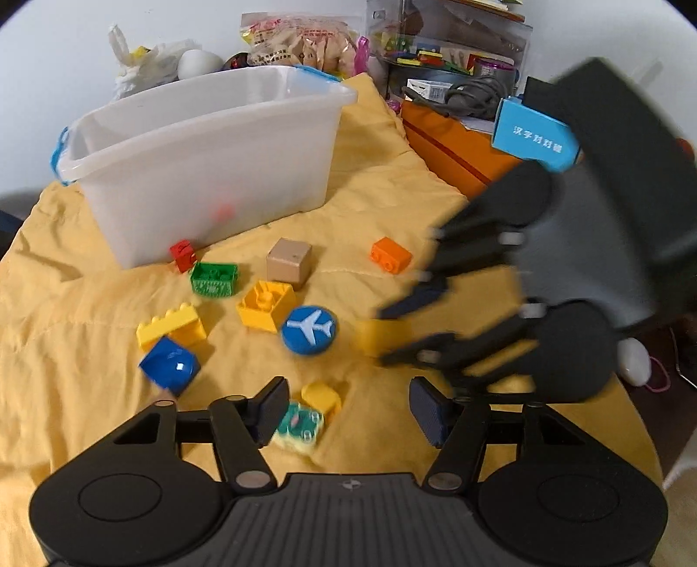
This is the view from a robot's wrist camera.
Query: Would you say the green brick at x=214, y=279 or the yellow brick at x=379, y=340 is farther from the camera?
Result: the green brick
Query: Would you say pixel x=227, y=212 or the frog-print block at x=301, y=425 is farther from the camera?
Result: pixel x=227, y=212
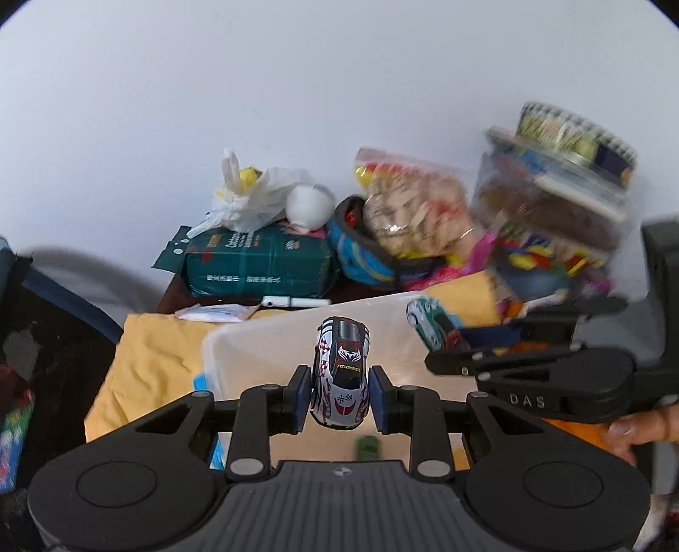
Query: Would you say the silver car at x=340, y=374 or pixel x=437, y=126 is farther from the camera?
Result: pixel x=437, y=126
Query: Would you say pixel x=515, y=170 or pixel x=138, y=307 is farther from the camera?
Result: pixel x=138, y=307
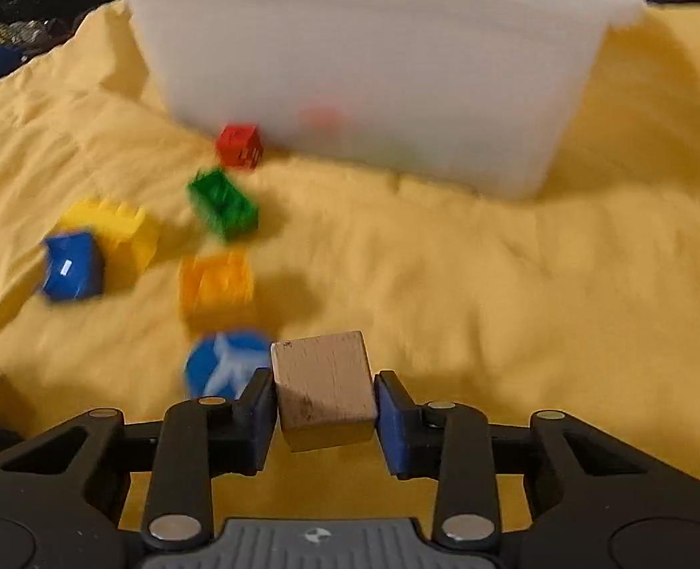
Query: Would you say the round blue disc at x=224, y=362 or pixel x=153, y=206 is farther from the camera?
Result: pixel x=153, y=206
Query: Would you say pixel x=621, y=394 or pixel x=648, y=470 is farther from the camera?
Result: pixel x=621, y=394
